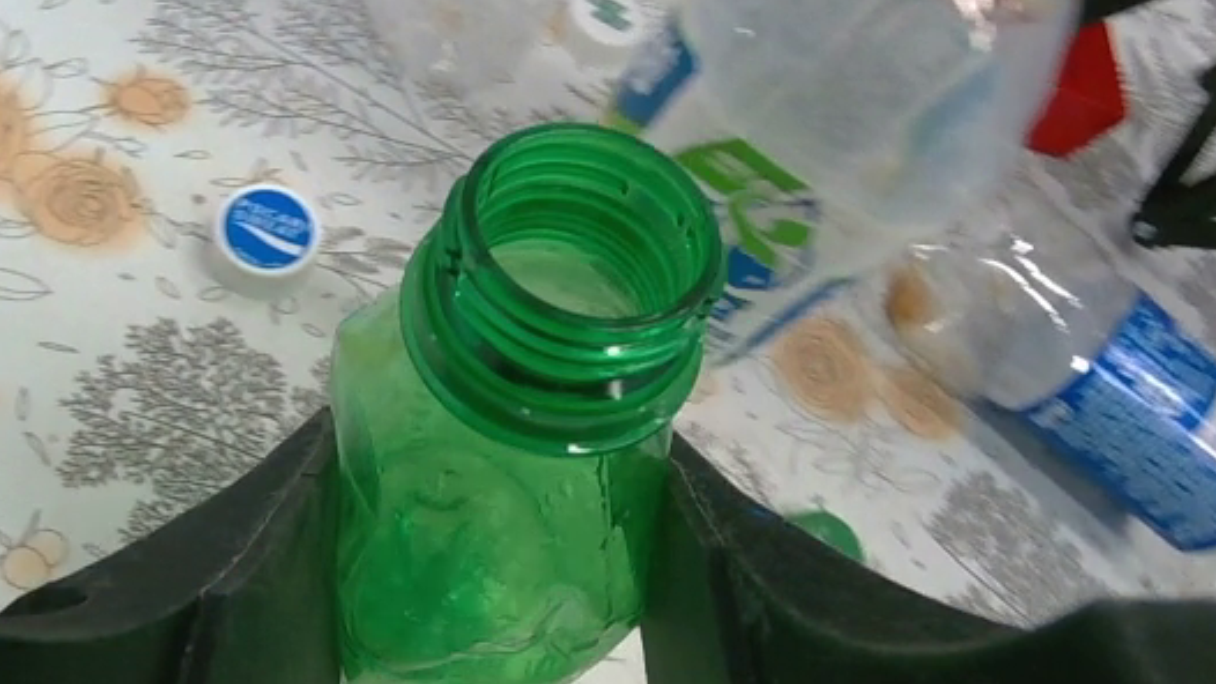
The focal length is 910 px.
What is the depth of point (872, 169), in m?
0.148
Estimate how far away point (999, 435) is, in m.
0.325
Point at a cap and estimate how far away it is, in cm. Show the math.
Location: (264, 239)
Endpoints: (265, 186), (265, 294)
Size in the image = 294 - 186 = 108 px
Physical size ≈ 3.0 cm
Distance = focal length · physical size / size in the image = 910 · 3.0 / 108 = 25.3 cm
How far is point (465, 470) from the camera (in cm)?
10.1
